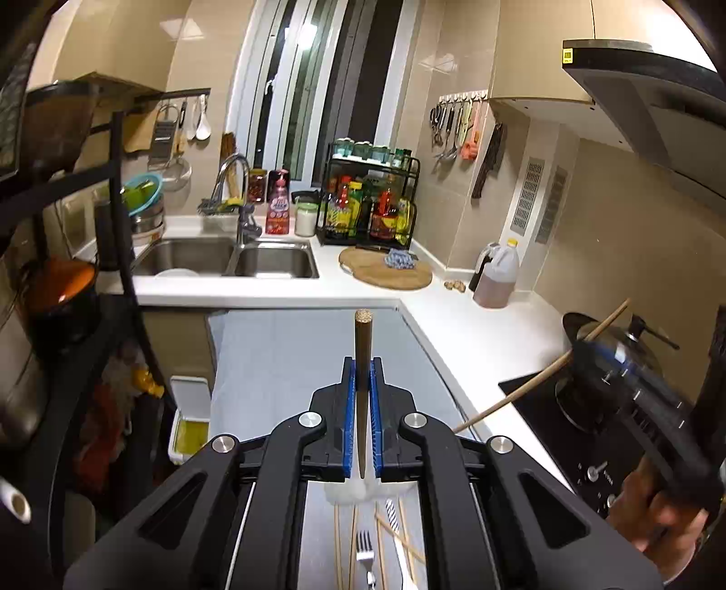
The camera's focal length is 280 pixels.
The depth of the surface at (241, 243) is 106.1 cm.
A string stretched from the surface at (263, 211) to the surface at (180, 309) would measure 63.8 cm.
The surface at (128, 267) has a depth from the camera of 54.5 cm.
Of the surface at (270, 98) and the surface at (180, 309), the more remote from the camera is the surface at (270, 98).
